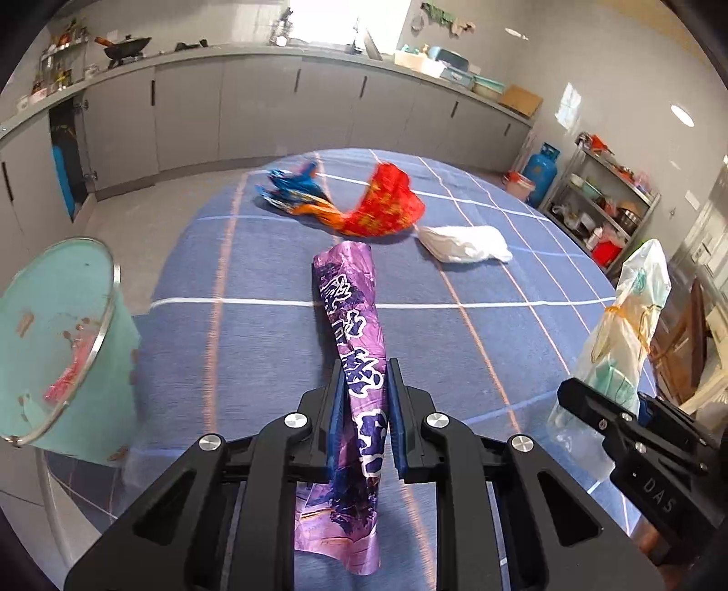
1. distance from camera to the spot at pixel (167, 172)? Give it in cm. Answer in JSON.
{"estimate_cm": 123.0}
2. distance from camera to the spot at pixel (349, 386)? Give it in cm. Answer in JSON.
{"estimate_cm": 10.6}
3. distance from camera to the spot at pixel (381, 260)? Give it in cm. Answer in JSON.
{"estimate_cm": 23.5}
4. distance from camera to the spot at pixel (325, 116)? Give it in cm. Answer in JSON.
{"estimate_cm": 147.8}
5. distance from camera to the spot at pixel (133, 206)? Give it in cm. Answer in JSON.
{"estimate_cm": 108.7}
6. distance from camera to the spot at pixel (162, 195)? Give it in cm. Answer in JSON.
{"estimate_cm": 118.5}
